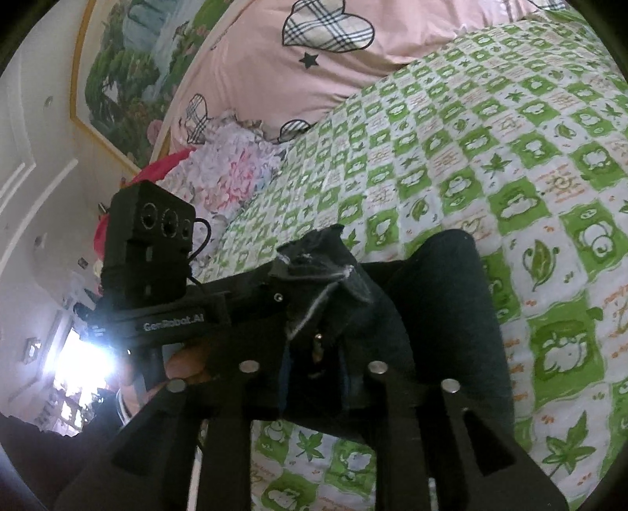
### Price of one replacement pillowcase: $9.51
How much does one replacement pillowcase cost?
One replacement pillowcase costs $9.51.

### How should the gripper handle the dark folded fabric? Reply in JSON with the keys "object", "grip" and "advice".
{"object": "dark folded fabric", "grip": "gentle but firm pinch", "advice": "Lift it slowly so that it does not snag or come unfolded."}

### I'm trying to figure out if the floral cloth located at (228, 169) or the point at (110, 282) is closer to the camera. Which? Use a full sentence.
In this photo, of the floral cloth located at (228, 169) and the point at (110, 282), the one closer to the camera is the point at (110, 282).

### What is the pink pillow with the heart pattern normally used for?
It is normally used to support a person's head while they rest or sleep.

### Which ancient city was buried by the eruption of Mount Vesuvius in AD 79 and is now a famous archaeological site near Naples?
The city was Pompeii.

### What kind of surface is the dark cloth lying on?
It is lying on a bed covered with a green and white patterned sheet.

